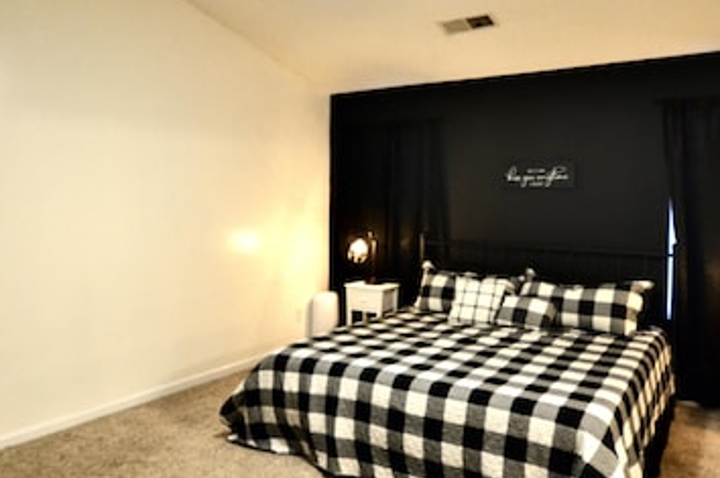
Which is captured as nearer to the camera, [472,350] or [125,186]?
[472,350]

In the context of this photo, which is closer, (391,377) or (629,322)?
(391,377)

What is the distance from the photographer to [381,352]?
2.97 metres

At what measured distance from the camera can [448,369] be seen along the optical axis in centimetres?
271

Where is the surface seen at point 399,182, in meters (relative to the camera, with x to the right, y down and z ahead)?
(0.35, -0.50, 4.82)

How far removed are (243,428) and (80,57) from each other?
2330 mm

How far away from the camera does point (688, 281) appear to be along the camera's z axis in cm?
363

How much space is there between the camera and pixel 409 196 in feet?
15.7

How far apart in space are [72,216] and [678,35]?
382 cm

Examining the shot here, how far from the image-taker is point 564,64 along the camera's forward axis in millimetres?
3915

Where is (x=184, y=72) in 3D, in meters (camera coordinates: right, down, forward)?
(-1.20, -1.16, 3.84)

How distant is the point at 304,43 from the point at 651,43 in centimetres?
242

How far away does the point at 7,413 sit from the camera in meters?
3.14

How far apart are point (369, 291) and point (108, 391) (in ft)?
6.64

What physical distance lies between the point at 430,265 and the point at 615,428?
233 cm

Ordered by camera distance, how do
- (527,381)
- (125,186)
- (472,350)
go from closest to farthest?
1. (527,381)
2. (472,350)
3. (125,186)

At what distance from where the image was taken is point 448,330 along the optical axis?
137 inches

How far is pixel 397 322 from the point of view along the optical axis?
12.1 feet

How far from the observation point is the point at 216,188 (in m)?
4.14

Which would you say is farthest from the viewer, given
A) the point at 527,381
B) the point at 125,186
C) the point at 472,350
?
the point at 125,186

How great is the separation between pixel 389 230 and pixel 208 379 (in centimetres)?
190

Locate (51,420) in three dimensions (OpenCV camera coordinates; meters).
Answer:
(-1.76, 1.03, 3.32)

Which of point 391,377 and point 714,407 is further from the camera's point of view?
point 714,407
